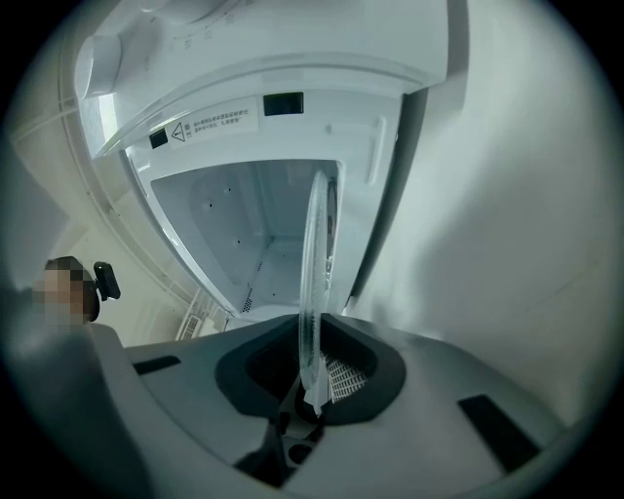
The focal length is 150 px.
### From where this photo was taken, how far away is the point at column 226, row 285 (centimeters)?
23.4

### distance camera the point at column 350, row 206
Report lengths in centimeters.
10.2

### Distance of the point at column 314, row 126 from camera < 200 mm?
yes

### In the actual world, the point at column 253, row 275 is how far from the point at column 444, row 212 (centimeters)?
36.0

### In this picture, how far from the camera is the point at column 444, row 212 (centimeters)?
6.4

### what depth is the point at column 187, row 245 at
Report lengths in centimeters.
14.9

